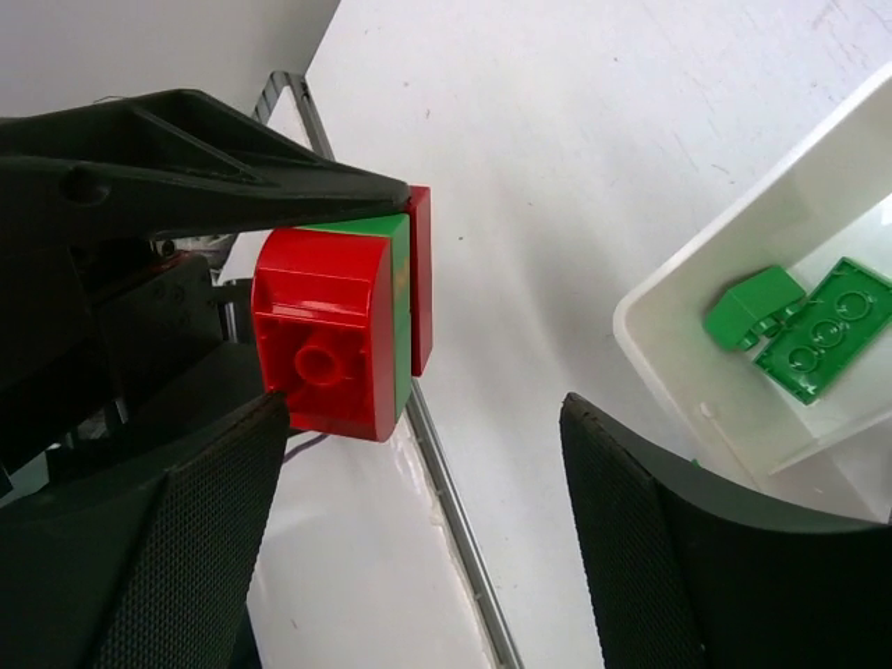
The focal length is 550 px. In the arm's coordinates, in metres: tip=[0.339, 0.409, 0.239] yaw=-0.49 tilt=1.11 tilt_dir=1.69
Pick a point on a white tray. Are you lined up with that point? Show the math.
White tray: pixel (669, 350)
Spot straight below the gripper: (659, 370)
Error right in the picture: about -0.004 m
Error up in the picture: about 0.008 m
Picture right, in the arm's axes = (cos(yaw), sin(yaw)) = (cos(-0.49), sin(-0.49)) = (0.882, -0.471)
Picture up, in the arm's axes = (-sin(yaw), cos(yaw)) = (0.471, 0.882)
Move = error right * picture right + error up * picture up = -0.004 * (0.882, -0.471) + 0.008 * (0.471, 0.882) = (0.000, 0.009) m
New position = tip + move = (0.339, 0.409) + (0.000, 0.009) = (0.339, 0.418) m
Distance to move = sqrt(0.000^2 + 0.009^2) = 0.009 m
Lined up (within 0.02 m)? 0.009 < 0.02, so yes
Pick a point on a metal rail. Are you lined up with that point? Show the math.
Metal rail: pixel (460, 530)
Spot straight below the gripper: (659, 370)
Error right in the picture: about -0.231 m
Error up in the picture: about -0.171 m
Picture right, in the arm's axes = (cos(yaw), sin(yaw)) = (cos(-0.49), sin(-0.49)) = (0.882, -0.471)
Picture up, in the arm's axes = (-sin(yaw), cos(yaw)) = (0.471, 0.882)
Move = error right * picture right + error up * picture up = -0.231 * (0.882, -0.471) + (-0.171) * (0.471, 0.882) = (-0.284, -0.042) m
New position = tip + move = (0.339, 0.409) + (-0.284, -0.042) = (0.055, 0.367) m
Distance to move = sqrt((-0.284)^2 + (-0.042)^2) = 0.287 m
Lined up (within 0.02 m)? 0.287 >= 0.02, so no
